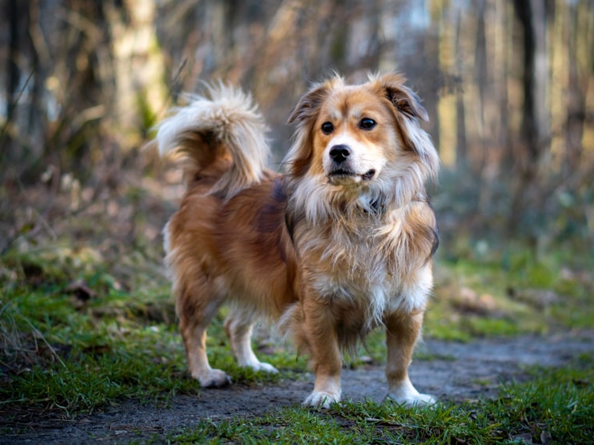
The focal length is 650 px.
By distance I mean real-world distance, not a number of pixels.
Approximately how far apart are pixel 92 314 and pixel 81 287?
288mm

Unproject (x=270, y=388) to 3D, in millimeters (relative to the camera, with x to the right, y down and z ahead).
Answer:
(-174, 1080, 4245)

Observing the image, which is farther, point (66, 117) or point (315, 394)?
point (66, 117)

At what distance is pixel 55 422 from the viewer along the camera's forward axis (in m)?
3.23

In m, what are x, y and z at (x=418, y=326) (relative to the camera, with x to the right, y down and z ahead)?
(0.72, 0.61, 3.83)

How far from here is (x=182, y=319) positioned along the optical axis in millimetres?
4468

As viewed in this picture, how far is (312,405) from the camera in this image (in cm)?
355

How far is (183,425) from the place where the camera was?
126 inches

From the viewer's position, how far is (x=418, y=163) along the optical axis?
12.6 feet

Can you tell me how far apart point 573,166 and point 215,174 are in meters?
7.72

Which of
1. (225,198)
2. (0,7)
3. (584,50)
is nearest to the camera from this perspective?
(225,198)

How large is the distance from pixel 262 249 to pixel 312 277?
68 centimetres

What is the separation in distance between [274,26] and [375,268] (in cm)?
650

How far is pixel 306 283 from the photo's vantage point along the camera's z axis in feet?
12.1

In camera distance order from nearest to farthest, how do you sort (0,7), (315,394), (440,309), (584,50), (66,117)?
(315,394)
(66,117)
(440,309)
(0,7)
(584,50)

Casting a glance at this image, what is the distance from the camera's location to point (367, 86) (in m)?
3.97

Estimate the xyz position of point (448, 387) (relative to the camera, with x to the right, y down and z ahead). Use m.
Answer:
(1.06, 1.15, 4.49)

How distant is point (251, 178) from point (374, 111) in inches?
45.5

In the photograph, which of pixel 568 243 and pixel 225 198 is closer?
pixel 225 198

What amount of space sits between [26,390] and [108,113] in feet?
17.9

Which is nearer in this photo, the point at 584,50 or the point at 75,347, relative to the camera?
the point at 75,347

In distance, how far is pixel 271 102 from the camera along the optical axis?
8.69 m

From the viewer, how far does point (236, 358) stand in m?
4.73
